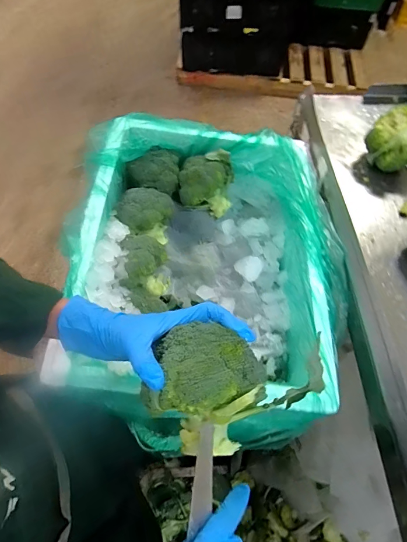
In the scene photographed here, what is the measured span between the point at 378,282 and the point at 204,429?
40.6 cm

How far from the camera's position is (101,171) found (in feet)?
2.094

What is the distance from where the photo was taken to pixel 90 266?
0.543 metres

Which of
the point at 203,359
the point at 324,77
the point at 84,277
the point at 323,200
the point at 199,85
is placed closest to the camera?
the point at 203,359

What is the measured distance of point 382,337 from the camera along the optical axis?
509mm

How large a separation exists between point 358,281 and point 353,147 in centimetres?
30.0

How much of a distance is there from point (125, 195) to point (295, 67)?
1448mm

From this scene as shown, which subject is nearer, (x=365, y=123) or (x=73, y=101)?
(x=365, y=123)

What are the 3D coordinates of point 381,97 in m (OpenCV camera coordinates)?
(0.374, -0.366, 0.717)

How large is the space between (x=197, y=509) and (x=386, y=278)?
456 millimetres

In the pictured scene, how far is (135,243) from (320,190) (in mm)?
361

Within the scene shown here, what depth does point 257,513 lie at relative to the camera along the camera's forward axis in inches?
34.09

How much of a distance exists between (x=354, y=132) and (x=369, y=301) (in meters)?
0.376

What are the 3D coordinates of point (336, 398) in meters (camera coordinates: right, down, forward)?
(0.189, 0.181, 0.483)

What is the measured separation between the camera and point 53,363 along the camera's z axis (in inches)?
18.30

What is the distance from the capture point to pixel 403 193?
2.090ft

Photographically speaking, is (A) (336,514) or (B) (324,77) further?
(B) (324,77)

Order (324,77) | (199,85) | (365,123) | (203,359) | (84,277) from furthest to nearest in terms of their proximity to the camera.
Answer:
(199,85)
(324,77)
(365,123)
(84,277)
(203,359)

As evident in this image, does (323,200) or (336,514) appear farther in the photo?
(336,514)

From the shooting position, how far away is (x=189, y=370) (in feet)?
0.919

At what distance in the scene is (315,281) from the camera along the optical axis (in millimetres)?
552

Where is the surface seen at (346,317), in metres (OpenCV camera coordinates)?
(0.233, 0.076, 0.558)

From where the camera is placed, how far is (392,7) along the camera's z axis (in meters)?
1.566
